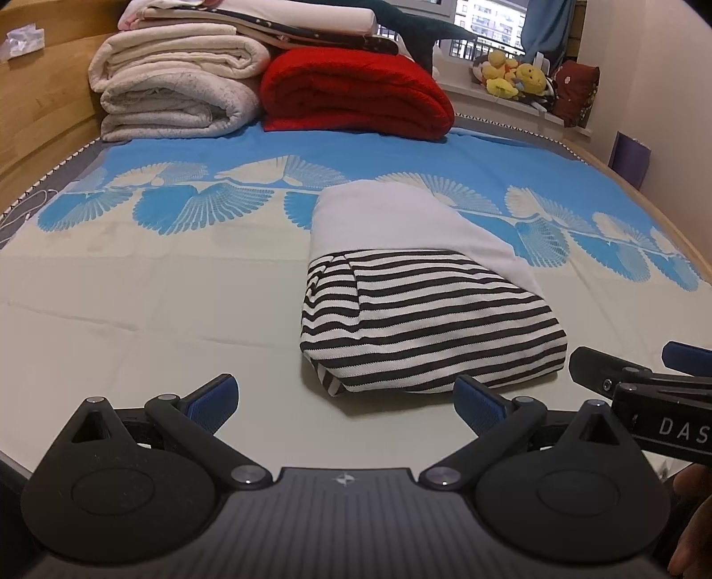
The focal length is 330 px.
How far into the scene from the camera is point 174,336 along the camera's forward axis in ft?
1.06

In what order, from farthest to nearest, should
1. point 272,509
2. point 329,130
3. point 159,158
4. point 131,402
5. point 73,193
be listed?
point 329,130 > point 159,158 > point 73,193 > point 131,402 > point 272,509

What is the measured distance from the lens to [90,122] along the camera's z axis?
0.72 meters

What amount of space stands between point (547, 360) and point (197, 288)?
404 millimetres

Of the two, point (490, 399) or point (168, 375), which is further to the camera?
point (168, 375)

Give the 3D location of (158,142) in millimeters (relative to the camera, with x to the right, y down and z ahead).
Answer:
(-553, -452, 767)

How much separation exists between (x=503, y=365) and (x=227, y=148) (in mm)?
767

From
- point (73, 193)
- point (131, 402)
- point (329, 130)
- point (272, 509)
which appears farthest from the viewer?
point (329, 130)

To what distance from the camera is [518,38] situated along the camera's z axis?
146.0 centimetres

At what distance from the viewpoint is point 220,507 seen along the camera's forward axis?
0.161 feet

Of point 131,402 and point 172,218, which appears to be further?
point 172,218

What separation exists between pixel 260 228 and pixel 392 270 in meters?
0.25

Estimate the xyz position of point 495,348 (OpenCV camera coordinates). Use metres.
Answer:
(0.134, 0.046, 0.281)

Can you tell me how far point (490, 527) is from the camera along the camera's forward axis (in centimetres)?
4.3

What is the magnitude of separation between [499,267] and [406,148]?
0.62 m

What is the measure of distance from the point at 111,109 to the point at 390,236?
3.358ft

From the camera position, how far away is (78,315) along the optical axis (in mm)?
323

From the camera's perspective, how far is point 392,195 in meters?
0.40

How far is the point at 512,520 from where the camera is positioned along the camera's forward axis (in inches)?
1.70

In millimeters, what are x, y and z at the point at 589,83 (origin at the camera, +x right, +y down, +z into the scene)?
(1179, -1051, 1030)

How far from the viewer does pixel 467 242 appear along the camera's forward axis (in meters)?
0.36

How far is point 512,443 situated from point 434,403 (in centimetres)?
23.5
